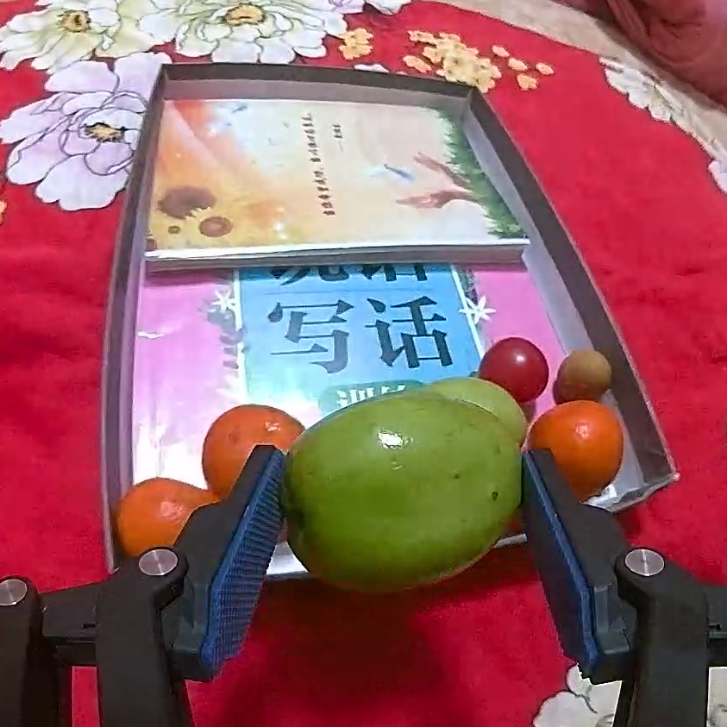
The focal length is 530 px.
Q1. Seen from the camera, does the red tomato located at (x=511, y=363) have to move closer or farther to get over to the green fruit located at (x=401, y=487)?
A1. Closer

Q2. Which side is the red tomato located at (x=511, y=363) on compared to the green fruit located at (x=401, y=487) in the image, right or left?
A2. Right

Q3. Assess: is the green fruit located at (x=401, y=487) too wide for a finger spread of 70 mm? True or false?
A3. False

Q4. For reaching the green fruit located at (x=401, y=487), does the red tomato located at (x=511, y=363) go up or down in the picture?
A4. Down

